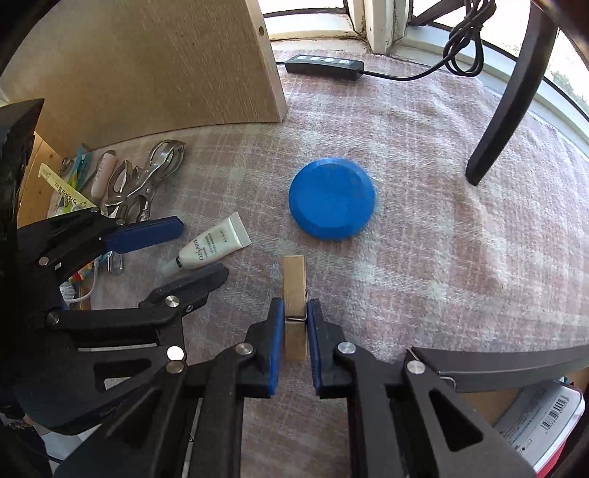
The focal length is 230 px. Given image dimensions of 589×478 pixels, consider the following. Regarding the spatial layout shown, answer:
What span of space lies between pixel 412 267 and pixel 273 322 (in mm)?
83

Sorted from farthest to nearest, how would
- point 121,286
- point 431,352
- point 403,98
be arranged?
point 121,286, point 403,98, point 431,352

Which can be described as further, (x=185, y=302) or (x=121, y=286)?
(x=121, y=286)

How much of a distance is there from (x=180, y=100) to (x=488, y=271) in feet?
0.844

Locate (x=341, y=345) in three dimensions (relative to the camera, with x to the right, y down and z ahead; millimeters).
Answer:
(18, 41, 80)

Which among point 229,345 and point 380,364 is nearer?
point 380,364

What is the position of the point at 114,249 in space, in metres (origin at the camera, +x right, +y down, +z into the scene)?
(-0.114, 0.006, 0.112)

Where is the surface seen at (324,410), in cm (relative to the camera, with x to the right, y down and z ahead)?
(1.9, 10.6, 11.2)

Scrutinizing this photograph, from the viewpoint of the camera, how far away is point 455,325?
0.104 m

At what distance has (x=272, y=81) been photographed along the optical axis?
125 mm

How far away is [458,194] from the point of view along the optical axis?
0.118 m

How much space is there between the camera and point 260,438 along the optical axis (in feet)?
0.377

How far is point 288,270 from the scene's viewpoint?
0.122 m

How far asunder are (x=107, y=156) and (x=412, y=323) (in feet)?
1.105

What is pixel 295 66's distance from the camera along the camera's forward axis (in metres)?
0.158

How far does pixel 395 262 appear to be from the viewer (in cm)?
12.1

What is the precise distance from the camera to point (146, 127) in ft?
0.603

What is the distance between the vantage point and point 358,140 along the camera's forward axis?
0.458ft

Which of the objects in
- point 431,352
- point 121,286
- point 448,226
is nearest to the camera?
point 431,352

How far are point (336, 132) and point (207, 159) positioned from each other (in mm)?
102

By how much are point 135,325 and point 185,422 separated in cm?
4.6

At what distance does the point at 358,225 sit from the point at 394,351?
7.6 cm
